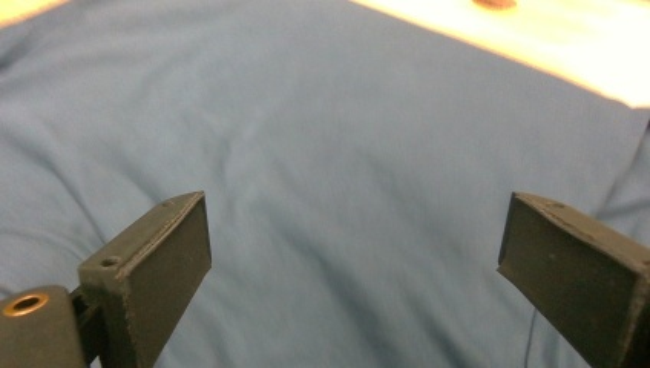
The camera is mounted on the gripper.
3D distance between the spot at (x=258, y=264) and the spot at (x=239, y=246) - 14 mm.
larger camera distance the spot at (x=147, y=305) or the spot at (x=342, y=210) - The spot at (x=342, y=210).
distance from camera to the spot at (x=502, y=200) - 193 mm.
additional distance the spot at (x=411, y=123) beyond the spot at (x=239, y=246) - 54 mm.
